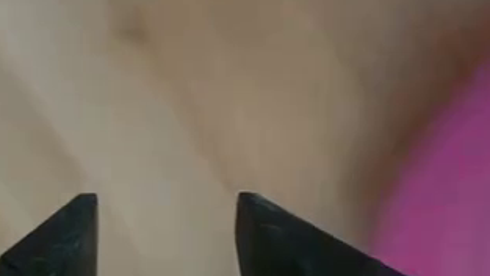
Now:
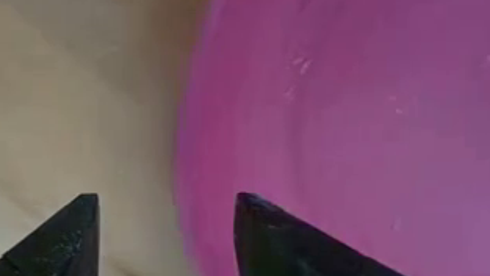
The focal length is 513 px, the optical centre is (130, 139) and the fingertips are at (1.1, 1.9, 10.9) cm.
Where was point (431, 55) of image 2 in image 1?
out of view
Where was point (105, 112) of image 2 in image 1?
[336, 103]
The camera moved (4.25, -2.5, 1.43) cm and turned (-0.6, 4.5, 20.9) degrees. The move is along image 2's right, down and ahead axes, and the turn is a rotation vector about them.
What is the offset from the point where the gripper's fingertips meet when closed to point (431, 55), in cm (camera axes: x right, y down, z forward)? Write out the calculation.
Match in image 1: out of view, so can't triangulate
Depth by eye ≈ 12.8 cm
Right of the camera = (x − centre x) × depth ÷ focal length = (431 − 130) × 12.8 ÷ 513 = 7.5 cm
Down from the camera = (y − centre y) × depth ÷ focal length = (55 − 139) × 12.8 ÷ 513 = -2.1 cm
Offset = (right, down, depth) − fingertips = (7.5, -2.1, 12.8) − (1.1, 1.9, 10.9) = (6.4, -4.0, 1.9) cm
Is that point where the fingertips would close? no
